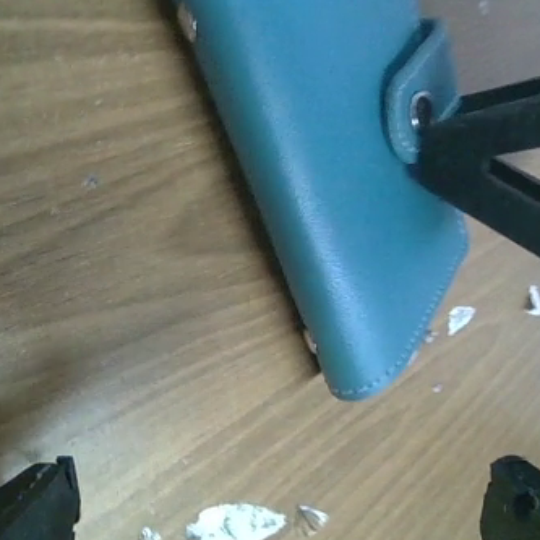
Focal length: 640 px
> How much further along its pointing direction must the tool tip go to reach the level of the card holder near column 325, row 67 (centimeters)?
Roughly 6.0 centimeters.
